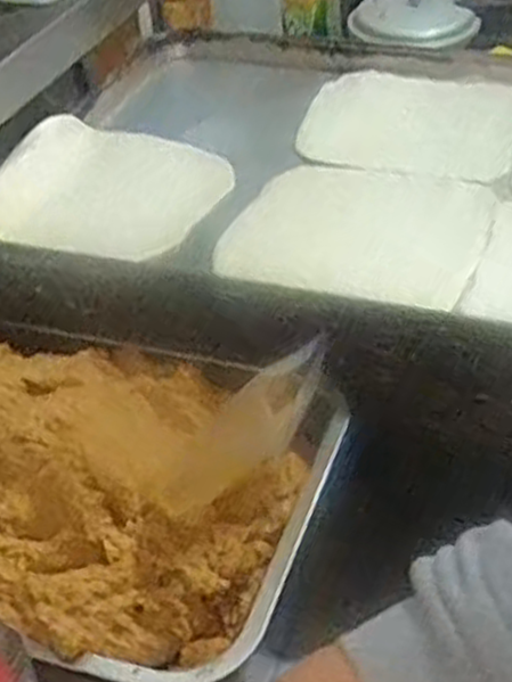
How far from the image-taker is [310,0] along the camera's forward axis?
1178 millimetres

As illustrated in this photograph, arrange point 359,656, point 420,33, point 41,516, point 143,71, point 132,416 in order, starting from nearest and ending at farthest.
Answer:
1. point 359,656
2. point 41,516
3. point 132,416
4. point 143,71
5. point 420,33

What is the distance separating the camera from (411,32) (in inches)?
80.84

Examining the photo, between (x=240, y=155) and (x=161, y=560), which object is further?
(x=240, y=155)

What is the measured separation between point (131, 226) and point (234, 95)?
210 millimetres

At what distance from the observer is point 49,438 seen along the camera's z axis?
22.36 inches

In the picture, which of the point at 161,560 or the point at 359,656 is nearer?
the point at 359,656

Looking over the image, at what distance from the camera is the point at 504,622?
1.070 ft

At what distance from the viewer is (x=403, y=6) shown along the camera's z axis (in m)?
1.975

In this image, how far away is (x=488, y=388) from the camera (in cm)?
60.5

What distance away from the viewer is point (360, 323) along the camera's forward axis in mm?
607

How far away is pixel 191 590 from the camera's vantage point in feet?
1.691

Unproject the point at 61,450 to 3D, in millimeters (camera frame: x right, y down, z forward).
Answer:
(-121, 69, 566)

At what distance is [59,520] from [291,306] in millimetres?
213

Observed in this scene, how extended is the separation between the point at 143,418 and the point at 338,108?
36.1cm

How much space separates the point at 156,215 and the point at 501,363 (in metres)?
0.360

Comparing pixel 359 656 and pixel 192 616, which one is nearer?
pixel 359 656

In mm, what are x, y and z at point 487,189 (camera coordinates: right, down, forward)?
(195, -128, 755)

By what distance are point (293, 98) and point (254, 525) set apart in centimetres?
53.0

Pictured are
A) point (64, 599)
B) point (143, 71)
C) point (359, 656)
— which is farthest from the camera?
point (143, 71)

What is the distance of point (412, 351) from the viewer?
23.85 inches

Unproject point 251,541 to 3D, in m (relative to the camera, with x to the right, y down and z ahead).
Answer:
(-0.003, 0.124, 0.548)

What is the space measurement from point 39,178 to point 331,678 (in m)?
0.596
